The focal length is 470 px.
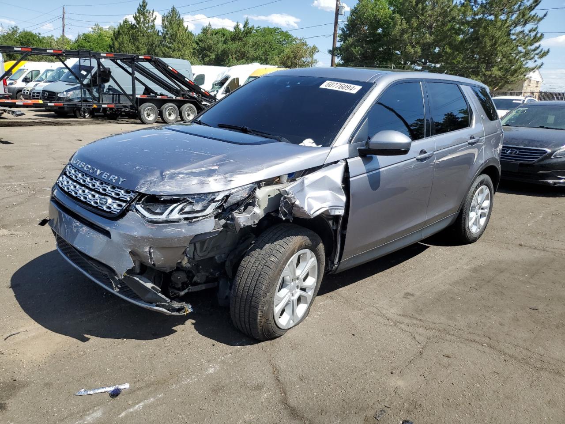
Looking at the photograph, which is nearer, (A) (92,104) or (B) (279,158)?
(B) (279,158)

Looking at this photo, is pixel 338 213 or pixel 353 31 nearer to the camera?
pixel 338 213

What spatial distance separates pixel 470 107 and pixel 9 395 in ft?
15.8

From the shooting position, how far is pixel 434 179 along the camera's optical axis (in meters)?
4.30

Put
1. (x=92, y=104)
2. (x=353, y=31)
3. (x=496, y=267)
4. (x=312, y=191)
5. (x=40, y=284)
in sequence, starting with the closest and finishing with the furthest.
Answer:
(x=312, y=191) < (x=40, y=284) < (x=496, y=267) < (x=92, y=104) < (x=353, y=31)

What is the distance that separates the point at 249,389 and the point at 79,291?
1.79 m

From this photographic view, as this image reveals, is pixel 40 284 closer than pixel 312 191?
No

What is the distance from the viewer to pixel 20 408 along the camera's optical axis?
8.19ft

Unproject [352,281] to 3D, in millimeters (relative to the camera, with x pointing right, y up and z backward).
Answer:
(642, -638, -4371)

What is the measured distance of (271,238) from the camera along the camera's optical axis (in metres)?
3.08

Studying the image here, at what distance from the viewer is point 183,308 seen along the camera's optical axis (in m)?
2.94

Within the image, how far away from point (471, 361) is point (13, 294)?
3.43 meters

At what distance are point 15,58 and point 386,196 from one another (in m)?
49.0

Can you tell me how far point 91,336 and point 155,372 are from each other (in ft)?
2.06

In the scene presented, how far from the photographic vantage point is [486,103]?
5520mm

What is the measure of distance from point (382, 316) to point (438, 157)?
5.13ft

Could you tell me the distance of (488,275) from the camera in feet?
15.4

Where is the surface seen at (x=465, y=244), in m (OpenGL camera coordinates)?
(2.13, -0.37, -5.52)

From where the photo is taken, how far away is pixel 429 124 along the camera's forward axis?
14.2ft

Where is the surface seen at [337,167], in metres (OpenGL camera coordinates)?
(0.39, 0.32, -3.36)

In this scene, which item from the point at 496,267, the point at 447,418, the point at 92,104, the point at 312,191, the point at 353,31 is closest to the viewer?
the point at 447,418

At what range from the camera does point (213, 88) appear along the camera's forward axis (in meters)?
25.7

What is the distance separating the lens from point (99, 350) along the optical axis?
3053 mm
